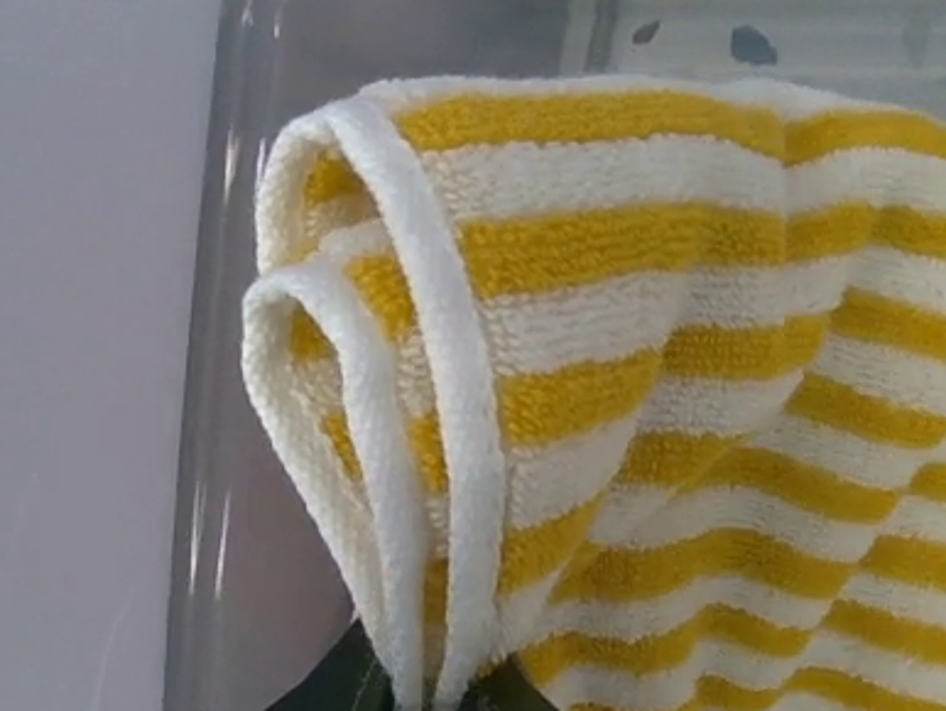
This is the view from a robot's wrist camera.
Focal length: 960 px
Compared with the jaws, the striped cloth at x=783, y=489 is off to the right.
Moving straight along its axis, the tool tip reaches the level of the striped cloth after 2.5 cm.
